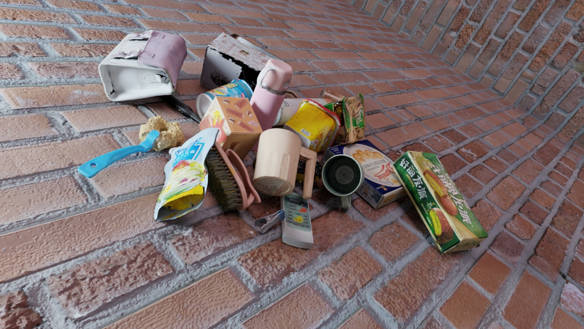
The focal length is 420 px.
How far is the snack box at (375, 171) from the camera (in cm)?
102.2
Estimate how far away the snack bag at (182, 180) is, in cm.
71.1
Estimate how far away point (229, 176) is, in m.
0.731
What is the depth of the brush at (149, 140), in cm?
73.5
